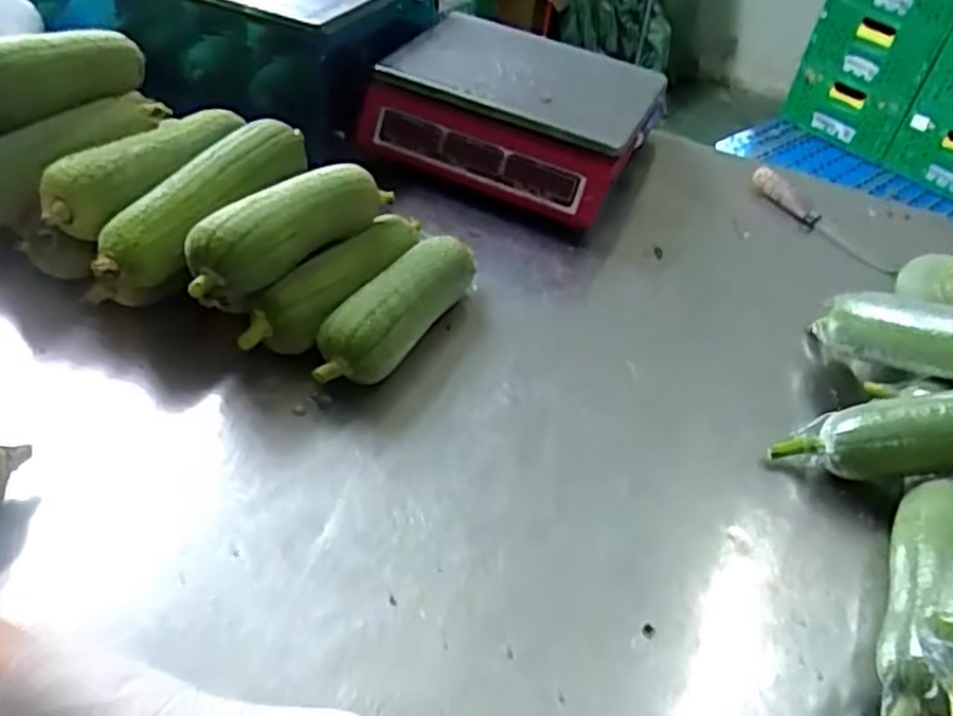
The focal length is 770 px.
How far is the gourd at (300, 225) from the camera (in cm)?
64.8
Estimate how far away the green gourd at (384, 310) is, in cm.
66.2
